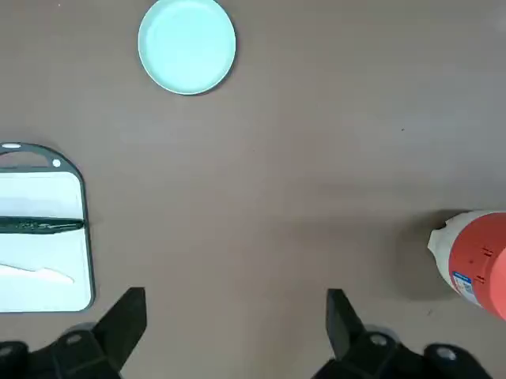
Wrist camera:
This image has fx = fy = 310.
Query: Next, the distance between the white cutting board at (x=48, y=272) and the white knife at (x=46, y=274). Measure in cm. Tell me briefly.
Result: I'd say 0.6cm.
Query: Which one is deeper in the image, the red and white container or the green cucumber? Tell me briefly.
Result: That's the green cucumber.
